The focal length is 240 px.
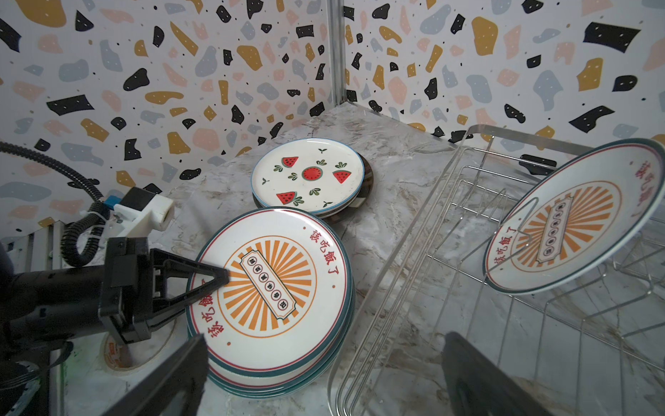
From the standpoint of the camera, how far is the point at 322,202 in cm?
39.6

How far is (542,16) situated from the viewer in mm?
375

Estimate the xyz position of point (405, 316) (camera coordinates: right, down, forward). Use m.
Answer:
(0.089, 0.123, 0.295)

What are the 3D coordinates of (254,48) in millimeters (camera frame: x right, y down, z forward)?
(-182, -346, 553)

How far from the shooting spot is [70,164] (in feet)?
1.42

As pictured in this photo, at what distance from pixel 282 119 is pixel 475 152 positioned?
1.621ft

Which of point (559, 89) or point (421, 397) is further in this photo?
point (559, 89)

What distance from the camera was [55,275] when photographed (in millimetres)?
197

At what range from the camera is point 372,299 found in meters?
0.32

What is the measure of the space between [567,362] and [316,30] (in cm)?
75.2

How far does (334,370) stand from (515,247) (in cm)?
25.8

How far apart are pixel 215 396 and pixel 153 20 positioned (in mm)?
568

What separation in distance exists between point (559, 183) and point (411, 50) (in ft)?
1.31

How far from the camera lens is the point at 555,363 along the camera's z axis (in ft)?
0.85

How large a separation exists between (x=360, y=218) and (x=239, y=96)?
42.2 cm

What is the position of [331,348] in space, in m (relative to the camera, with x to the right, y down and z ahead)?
(-0.001, 0.135, 0.248)

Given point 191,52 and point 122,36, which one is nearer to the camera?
point 122,36

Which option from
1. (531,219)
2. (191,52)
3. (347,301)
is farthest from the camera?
(191,52)

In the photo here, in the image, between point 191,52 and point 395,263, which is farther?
point 191,52

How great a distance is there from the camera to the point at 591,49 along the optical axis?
355 mm

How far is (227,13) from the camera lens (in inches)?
19.31

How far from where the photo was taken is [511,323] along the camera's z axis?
0.29 m

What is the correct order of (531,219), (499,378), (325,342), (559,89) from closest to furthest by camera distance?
(499,378), (325,342), (531,219), (559,89)
